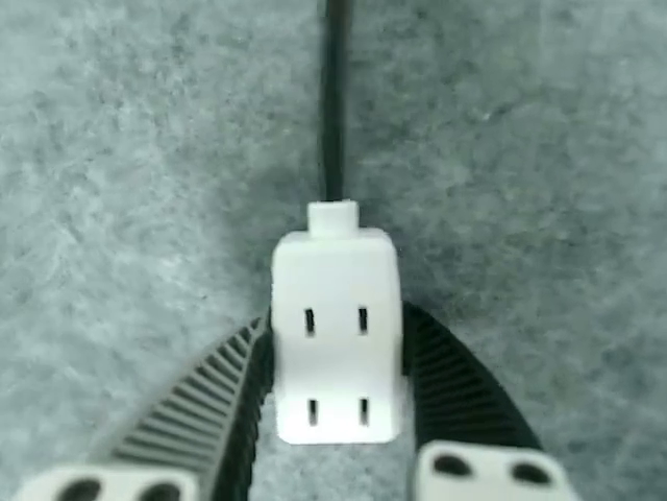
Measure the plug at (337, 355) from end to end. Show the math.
Actual size ≈ 5.6 cm
Opposite edges: (333, 203), (340, 443)
Size in the image = √((340 - 333)² + (443 - 203)²) = 240 px
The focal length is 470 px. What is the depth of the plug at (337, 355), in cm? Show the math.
Distance = focal length · actual size / size in the image = 470 · 5.6 / 240 = 11.0 cm
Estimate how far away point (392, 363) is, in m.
0.108
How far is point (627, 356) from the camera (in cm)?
12.3
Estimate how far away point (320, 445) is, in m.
0.133
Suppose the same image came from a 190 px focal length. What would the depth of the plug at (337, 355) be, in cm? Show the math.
Distance = focal length · actual size / size in the image = 190 · 5.6 / 240 = 4.4 cm
